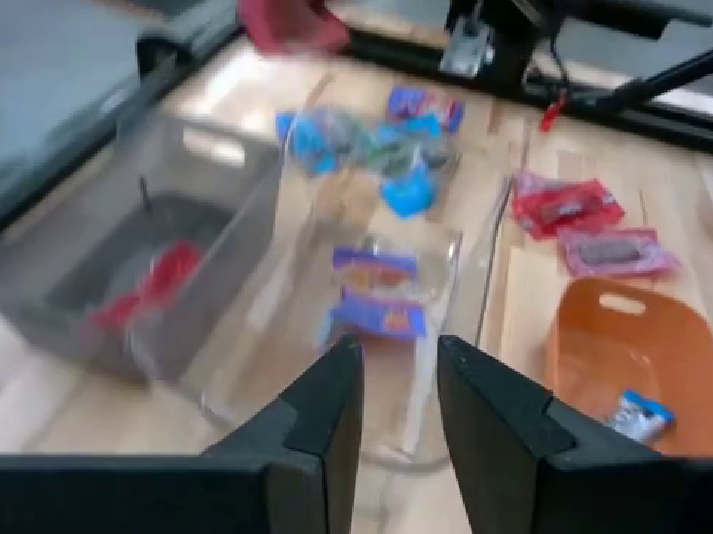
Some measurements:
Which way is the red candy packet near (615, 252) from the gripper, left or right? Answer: Right.
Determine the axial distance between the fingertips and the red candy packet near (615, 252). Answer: 0.335 m.
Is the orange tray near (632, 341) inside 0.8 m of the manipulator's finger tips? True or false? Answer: True.
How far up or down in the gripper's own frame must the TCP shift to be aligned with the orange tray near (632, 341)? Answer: 0.123 m down.
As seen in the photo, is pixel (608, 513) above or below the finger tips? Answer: Below.
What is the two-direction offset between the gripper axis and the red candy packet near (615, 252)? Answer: 0.232 m to the right / 0.082 m down.
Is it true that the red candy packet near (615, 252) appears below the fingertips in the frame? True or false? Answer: False.
